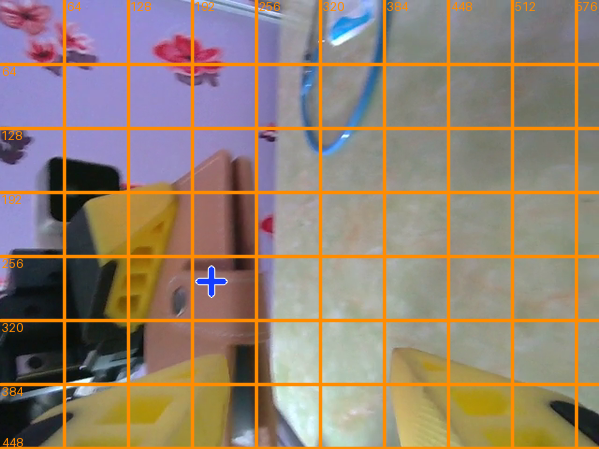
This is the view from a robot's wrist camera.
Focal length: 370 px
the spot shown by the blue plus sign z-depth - 11.9 cm
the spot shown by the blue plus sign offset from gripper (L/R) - left 3.1 cm
